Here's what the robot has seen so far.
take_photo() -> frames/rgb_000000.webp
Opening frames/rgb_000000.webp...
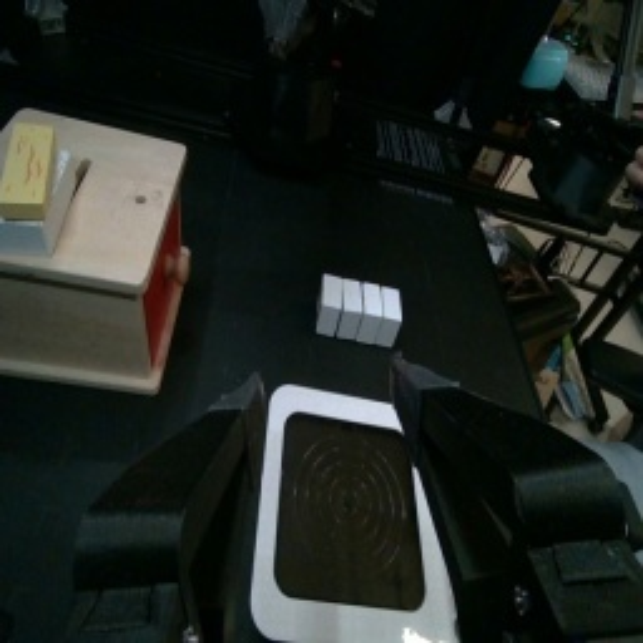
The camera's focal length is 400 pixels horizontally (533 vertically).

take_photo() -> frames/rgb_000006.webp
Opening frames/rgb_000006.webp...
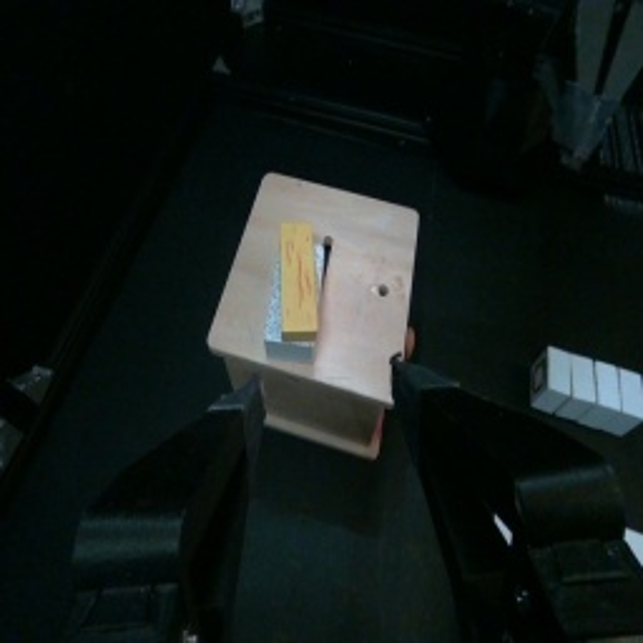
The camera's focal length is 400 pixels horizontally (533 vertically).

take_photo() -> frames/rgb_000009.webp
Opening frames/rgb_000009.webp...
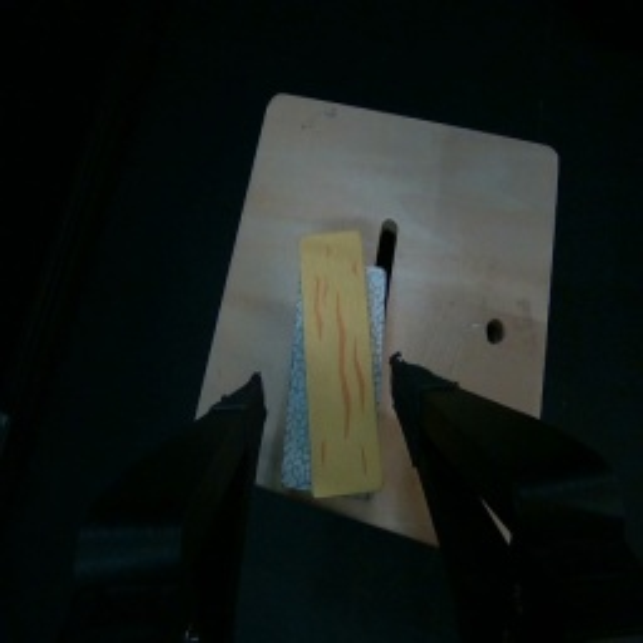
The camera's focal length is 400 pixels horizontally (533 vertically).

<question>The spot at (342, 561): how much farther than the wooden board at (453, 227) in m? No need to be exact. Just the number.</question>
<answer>0.08</answer>
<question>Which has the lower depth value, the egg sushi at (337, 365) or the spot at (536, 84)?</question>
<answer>egg sushi at (337, 365)</answer>
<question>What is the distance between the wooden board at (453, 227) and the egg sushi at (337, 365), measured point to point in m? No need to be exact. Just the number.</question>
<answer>0.09</answer>
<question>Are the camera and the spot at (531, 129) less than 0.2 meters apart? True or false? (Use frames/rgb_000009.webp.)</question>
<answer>false</answer>
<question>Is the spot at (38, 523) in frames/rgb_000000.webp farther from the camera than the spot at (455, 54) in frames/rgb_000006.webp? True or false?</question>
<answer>false</answer>
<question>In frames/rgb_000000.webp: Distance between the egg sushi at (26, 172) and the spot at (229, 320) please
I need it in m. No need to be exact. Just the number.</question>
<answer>0.20</answer>
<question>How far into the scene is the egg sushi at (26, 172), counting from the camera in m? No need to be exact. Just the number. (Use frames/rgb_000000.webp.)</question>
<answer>0.27</answer>
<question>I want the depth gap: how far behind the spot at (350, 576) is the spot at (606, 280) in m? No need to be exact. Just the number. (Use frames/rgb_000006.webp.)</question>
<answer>0.14</answer>
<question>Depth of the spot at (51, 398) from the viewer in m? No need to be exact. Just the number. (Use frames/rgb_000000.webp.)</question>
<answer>0.34</answer>
